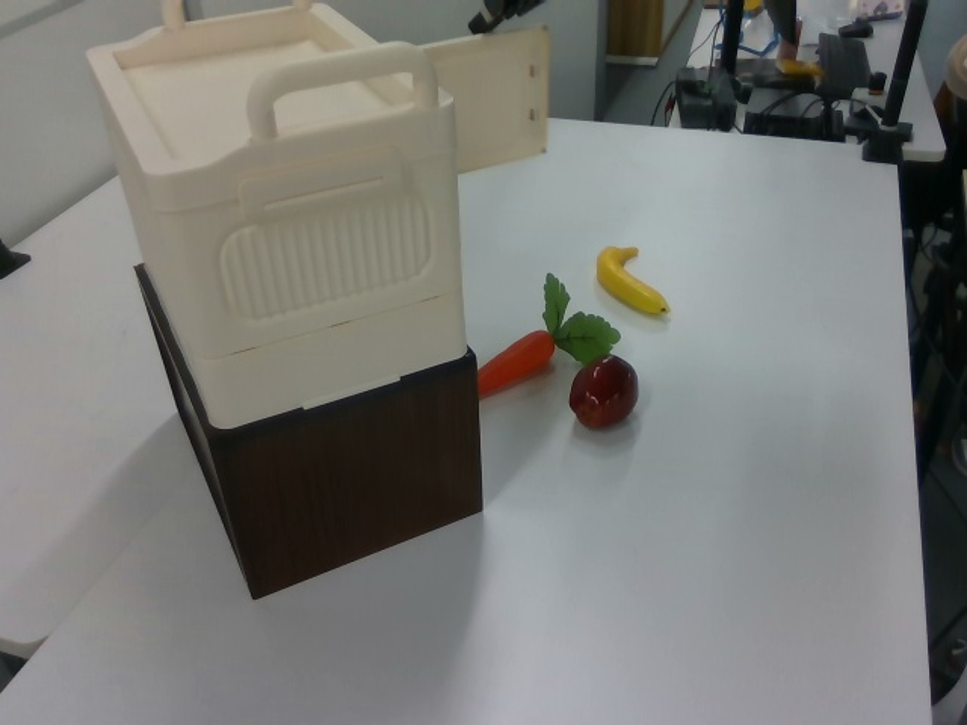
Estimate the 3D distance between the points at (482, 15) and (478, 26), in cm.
1.3
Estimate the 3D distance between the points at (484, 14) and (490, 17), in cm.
0.9
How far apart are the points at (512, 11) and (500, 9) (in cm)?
2.9
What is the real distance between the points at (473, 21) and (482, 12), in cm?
1.6
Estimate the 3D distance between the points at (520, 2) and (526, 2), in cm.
1.7
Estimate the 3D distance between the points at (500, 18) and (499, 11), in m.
0.029
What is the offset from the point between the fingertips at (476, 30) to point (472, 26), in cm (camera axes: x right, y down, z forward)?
-0.5, -0.3, -0.6
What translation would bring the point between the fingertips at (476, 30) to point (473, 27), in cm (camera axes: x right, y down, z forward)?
-0.3, 0.1, -1.2
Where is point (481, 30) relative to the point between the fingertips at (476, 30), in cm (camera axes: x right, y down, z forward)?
0.5, 0.4, -1.1
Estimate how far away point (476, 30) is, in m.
1.053
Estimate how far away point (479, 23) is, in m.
1.048
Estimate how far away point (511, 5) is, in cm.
101.5
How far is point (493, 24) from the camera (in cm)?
104.7
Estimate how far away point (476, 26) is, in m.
1.049
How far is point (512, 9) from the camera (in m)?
1.036
